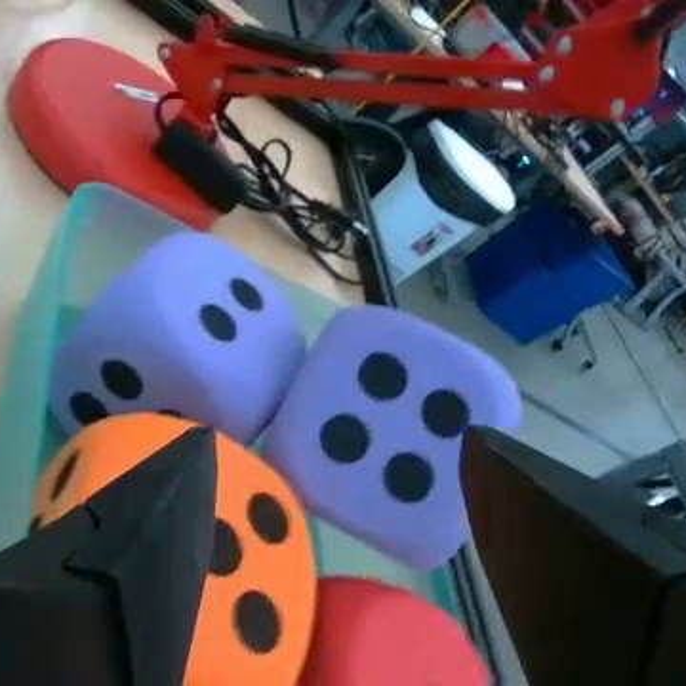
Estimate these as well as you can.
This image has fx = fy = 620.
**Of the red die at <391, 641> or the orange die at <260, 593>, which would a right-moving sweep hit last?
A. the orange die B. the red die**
B

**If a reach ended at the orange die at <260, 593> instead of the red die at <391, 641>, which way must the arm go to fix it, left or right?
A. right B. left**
A

